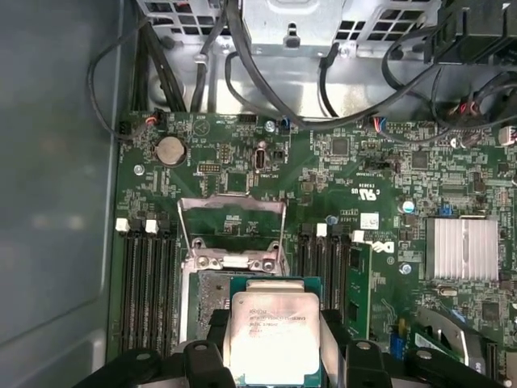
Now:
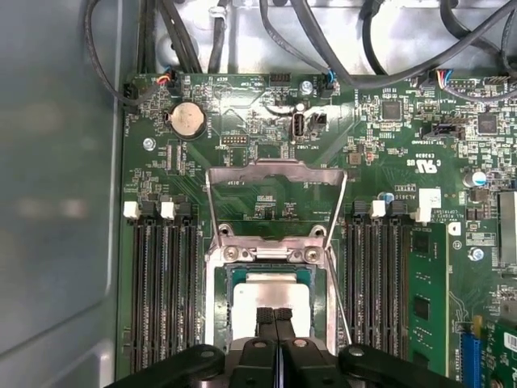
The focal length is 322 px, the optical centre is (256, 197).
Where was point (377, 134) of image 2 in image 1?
[328, 166]
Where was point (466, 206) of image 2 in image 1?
[399, 228]
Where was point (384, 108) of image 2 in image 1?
[334, 145]
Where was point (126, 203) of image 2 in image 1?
[118, 219]
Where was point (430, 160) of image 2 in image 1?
[371, 189]
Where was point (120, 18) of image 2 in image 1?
[118, 66]
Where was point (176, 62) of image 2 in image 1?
[164, 100]
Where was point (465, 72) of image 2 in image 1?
[405, 114]
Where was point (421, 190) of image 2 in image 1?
[362, 214]
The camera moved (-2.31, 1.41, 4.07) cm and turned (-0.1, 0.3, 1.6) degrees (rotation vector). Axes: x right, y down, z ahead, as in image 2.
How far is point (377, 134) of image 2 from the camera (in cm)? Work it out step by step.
Same point in image 1: (328, 166)
Lens distortion: small
With the camera's turn undone = (328, 166) rotated by (0.1, -0.3, -1.6) degrees = (325, 163)
Disparity in x = 325 − 377 = -52 px
Pixels from centre = 325 − 256 = 69 px
Depth = (focal length × move right − pixels from centre × move ahead) ÷ disparity = (322 × (-2.31) − 69 × 4.07) ÷ (-52) = (-743.82 − 280.83) ÷ (-52) = -1024.65 ÷ (-52) = 19.7 cm
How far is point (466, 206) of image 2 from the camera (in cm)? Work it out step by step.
Same point in image 1: (399, 228)
Lens distortion: small
With the camera's turn undone = (399, 228) rotated by (0.1, -0.3, -1.6) degrees = (398, 223)
Disparity in x = 398 − 466 = -68 px
Pixels from centre = 398 − 256 = 142 px
Depth = (focal length × move right − pixels from centre × move ahead) ÷ disparity = (322 × (-2.31) − 142 × 4.07) ÷ (-68) = (-743.82 − 577.94) ÷ (-68) = -1321.76 ÷ (-68) = 19.4 cm
